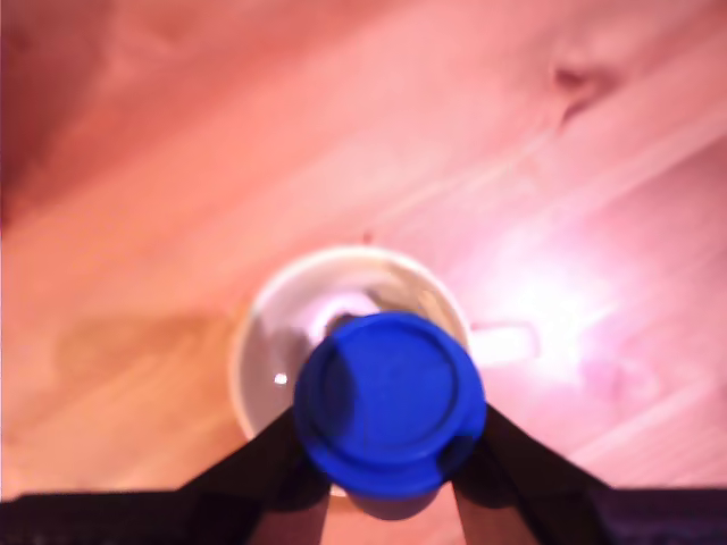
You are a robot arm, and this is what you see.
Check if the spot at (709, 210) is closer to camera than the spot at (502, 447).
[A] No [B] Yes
[A] No
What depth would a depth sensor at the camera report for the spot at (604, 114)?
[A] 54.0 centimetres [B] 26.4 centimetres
[B] 26.4 centimetres
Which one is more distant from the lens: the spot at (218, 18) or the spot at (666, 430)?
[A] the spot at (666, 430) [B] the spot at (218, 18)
[B] the spot at (218, 18)
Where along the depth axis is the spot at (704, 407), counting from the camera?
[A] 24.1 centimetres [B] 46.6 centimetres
[A] 24.1 centimetres
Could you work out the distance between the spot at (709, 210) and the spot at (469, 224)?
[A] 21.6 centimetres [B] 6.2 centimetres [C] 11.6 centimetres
[C] 11.6 centimetres
